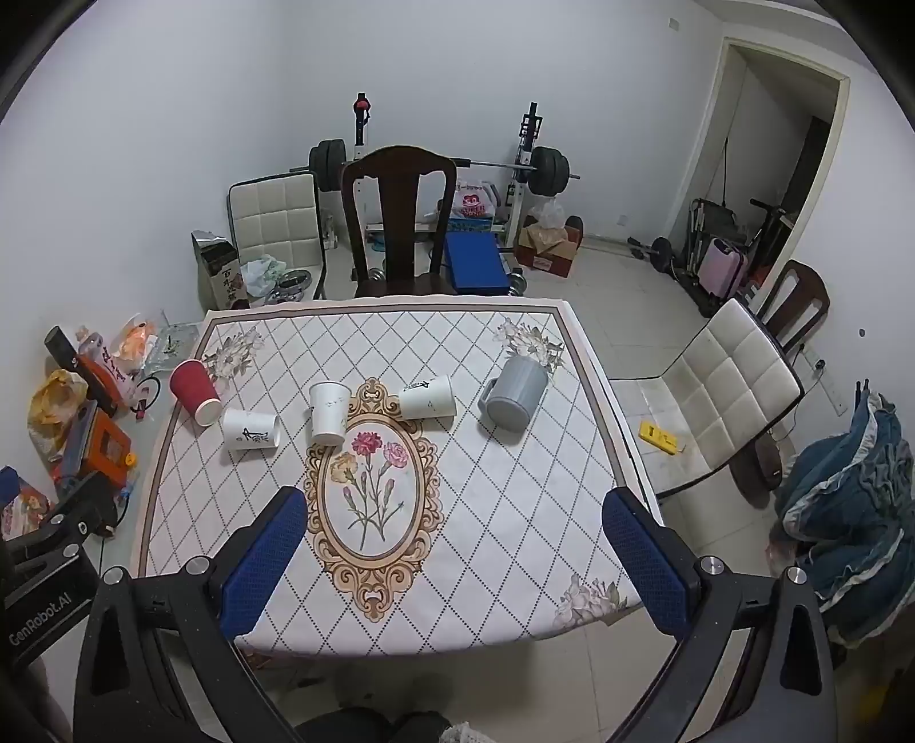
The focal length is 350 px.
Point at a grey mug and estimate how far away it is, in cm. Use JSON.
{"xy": [509, 398], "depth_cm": 54.7}
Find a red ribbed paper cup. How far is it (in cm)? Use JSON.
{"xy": [192, 385], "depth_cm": 51.0}
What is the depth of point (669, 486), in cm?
86.9
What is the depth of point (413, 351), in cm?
69.5
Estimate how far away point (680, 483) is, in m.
0.87
